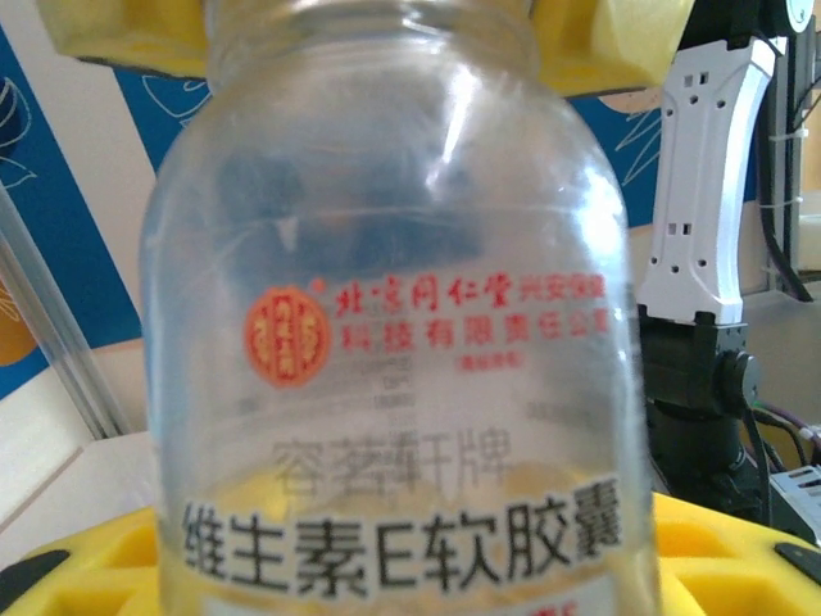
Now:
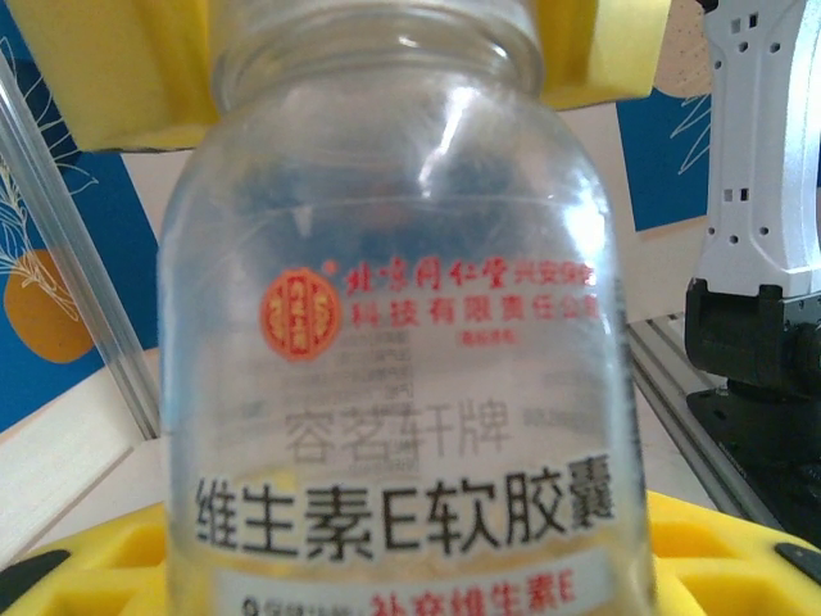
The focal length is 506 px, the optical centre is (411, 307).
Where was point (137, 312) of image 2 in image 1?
[84, 312]
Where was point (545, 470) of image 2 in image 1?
moved
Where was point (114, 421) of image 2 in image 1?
[62, 422]
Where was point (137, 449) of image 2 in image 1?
[87, 450]
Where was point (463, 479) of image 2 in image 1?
moved
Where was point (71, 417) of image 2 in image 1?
[15, 422]
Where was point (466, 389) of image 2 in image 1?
moved
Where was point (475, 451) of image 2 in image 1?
moved
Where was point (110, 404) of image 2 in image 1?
[57, 405]
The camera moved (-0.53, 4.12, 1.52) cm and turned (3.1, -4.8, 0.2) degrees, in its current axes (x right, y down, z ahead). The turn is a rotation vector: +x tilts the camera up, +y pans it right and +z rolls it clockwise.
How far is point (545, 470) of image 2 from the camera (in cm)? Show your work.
Same point in image 1: it moved, so can't triangulate
Depth by eye ≈ 5.0 cm
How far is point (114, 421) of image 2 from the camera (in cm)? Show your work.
Same point in image 1: (62, 422)
Lens distortion: small
Without the rotation = (62, 422) rotated by (-3.1, 4.8, -0.2) degrees = (118, 446)
Parallax in y = 446 − 421 = 25 px
Pixels from centre = 446 − 307 = 139 px
Depth = (focal length × move down − pixels from centre × move ahead) / parallax = (506 × 4.12 − 139 × 1.52) / 25 = (2084.72 − 211.28) / 25 = 1873.44 / 25 = 74.9 cm
